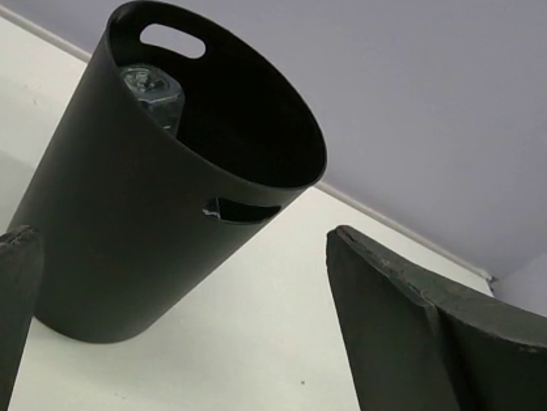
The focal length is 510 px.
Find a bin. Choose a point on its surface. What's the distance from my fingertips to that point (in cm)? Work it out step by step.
Where the fingertips would meet: at (185, 234), depth ≈ 14.9 cm
Bin: at (135, 237), depth ≈ 36.3 cm
Ahead = object depth - fingertip depth = 36.3 - 14.9 = 21.4 cm
Right of the fingertips ≈ -4.4 cm
Down from the fingertips ≈ 2.5 cm
Distance = √(ahead² + right² + down²) = √(21.4² + (-4.4)² + 2.5²) = 22.0 cm
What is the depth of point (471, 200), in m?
0.959
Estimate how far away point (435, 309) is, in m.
0.083
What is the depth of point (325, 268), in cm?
74.5
